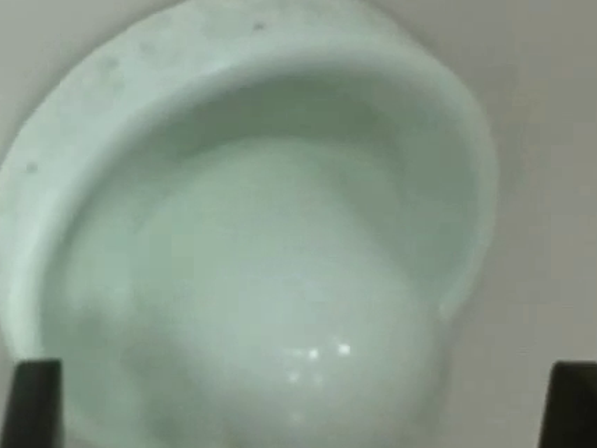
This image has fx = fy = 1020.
Input: Looking from the camera, how much further away is the spot at pixel 444,279 than the spot at pixel 24,7?
(A) 2.5 centimeters (B) 1.7 centimeters (C) 3.6 centimeters (D) 5.3 centimeters
Output: D
Input: How far from the spot at pixel 55,150 is the spot at pixel 186,157?
Output: 2.2 centimeters
Input: how far past the spot at pixel 55,150 is the spot at pixel 484,60, depth-wise
(A) 13.4 centimeters (B) 3.2 centimeters (C) 8.3 centimeters (D) 5.2 centimeters
Output: D
Input: For the spot at pixel 515,150 and the spot at pixel 186,157, which is farther from the camera?
(A) the spot at pixel 186,157 (B) the spot at pixel 515,150
Output: B
Input: Depth of the spot at pixel 221,80 from the viewer?
(A) 5.6 centimeters (B) 11.6 centimeters (C) 8.1 centimeters (D) 16.5 centimeters
Output: D
Input: Say how far the spot at pixel 515,150 is from the spot at pixel 24,7.
(A) 5.5 centimeters (B) 17.6 centimeters (C) 12.0 centimeters (D) 8.1 centimeters
Output: C
